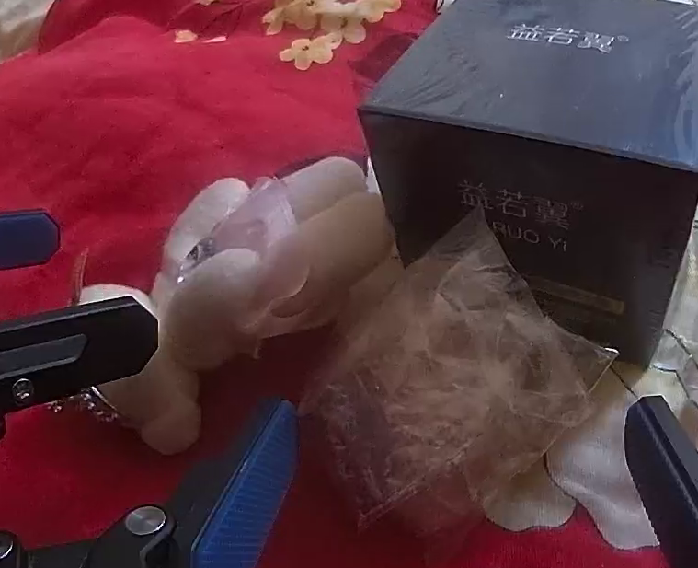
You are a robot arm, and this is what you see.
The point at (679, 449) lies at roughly 0.084m from the camera.
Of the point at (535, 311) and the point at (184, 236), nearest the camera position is the point at (535, 311).
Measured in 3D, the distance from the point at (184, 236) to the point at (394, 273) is 0.069m.
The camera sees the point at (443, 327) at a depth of 0.111m.
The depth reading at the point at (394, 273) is 0.147m.
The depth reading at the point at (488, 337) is 0.108m.
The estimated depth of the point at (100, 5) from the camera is 0.302m.
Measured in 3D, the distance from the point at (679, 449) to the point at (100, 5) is 0.367m.
